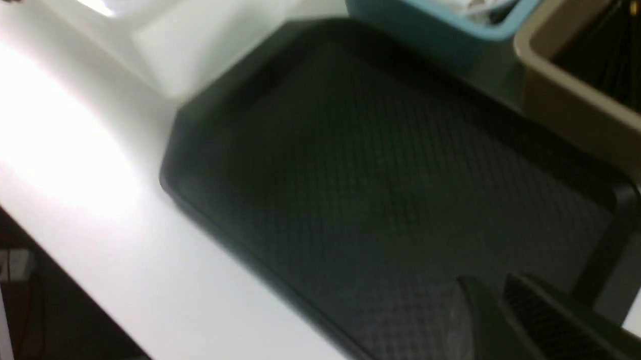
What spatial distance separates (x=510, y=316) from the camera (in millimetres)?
99

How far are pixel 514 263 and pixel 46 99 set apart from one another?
519mm

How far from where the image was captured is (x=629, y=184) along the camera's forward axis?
1.472 ft

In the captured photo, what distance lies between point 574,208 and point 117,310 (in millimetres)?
436

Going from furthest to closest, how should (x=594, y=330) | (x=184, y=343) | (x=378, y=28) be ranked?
(x=378, y=28) > (x=184, y=343) > (x=594, y=330)

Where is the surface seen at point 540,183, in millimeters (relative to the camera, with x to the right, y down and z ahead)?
(222, 4, 463)

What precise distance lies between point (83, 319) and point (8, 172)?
0.870 m

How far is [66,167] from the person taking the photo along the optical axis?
18.72 inches

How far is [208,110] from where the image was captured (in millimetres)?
482

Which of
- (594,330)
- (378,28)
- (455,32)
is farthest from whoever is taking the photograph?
(378,28)

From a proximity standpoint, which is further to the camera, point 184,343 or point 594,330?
point 184,343

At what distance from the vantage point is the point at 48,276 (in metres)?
1.262

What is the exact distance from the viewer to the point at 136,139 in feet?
1.617

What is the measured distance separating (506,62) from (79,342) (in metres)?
1.180

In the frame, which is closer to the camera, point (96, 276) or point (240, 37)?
point (96, 276)

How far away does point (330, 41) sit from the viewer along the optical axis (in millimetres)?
559

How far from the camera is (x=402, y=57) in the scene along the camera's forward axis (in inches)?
21.32

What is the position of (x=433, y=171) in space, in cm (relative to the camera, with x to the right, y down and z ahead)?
(11.5, -0.9, 47.0)

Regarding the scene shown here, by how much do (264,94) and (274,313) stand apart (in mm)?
245

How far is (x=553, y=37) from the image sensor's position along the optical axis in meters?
0.486

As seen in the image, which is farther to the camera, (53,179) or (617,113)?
(53,179)

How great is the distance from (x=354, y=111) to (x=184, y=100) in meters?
0.189

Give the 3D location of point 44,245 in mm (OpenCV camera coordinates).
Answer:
(-256, 61, 434)
